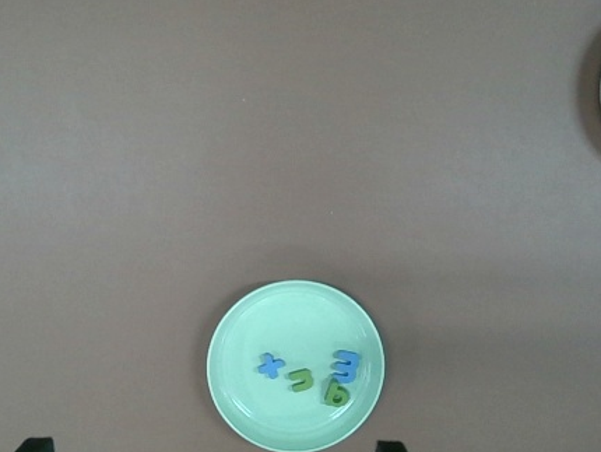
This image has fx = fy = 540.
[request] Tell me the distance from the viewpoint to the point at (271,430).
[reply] Depth: 61.8 cm.
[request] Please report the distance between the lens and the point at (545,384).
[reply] 66.4 cm or so.
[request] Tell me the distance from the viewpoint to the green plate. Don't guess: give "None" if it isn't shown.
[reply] Close to 61.9 cm.
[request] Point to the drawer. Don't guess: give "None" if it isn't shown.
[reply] None
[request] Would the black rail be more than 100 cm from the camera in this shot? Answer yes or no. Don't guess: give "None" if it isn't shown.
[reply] None
